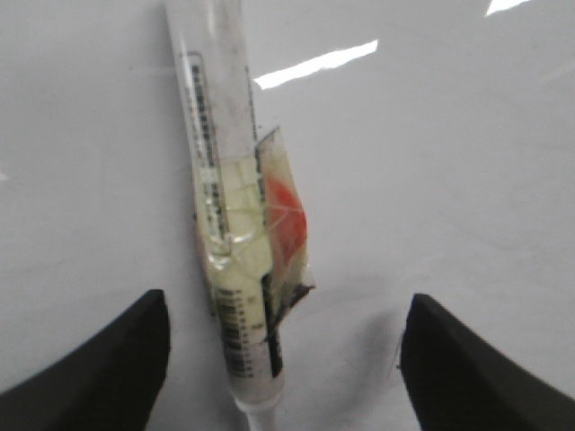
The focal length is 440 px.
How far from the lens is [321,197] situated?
0.128m

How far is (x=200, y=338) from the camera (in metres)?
0.131

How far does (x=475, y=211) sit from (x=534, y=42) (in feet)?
0.168

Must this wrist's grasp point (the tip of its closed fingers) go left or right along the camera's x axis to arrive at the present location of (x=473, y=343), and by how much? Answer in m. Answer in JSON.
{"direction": "right", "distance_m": 0.037}

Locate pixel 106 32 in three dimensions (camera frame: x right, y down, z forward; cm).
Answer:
(-4.4, -4.0, 10.9)

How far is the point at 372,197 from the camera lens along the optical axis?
13.1cm

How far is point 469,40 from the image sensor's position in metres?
0.125

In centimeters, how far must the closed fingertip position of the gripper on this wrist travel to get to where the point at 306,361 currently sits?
3.0

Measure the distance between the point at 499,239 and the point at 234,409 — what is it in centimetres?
9.9

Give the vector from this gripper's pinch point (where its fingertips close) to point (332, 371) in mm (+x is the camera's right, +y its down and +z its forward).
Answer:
(15, 22, 25)

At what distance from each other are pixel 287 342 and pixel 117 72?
0.090 m

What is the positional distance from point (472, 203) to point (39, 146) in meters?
0.122

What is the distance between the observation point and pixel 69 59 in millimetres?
109

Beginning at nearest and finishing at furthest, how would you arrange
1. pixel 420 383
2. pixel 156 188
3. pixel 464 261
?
pixel 420 383 → pixel 156 188 → pixel 464 261

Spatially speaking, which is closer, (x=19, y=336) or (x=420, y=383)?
(x=420, y=383)

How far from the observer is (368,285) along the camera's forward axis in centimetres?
13.7

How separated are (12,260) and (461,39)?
5.32 inches

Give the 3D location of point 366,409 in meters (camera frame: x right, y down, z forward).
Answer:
(0.026, 0.070, 0.147)

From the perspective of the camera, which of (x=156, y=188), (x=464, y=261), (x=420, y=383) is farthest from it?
(x=464, y=261)

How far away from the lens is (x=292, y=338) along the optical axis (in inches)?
5.36

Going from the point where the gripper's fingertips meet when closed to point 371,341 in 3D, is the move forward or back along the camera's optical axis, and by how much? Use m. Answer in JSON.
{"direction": "forward", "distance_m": 0.025}

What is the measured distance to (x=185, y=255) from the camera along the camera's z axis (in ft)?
0.409

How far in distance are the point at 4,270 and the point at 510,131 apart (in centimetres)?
14.7

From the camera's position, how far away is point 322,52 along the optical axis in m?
0.119

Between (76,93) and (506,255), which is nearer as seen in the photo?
(76,93)

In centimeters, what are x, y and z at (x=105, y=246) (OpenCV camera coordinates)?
(-4.9, 1.3, 12.0)

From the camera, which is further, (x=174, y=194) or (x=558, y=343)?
(x=558, y=343)
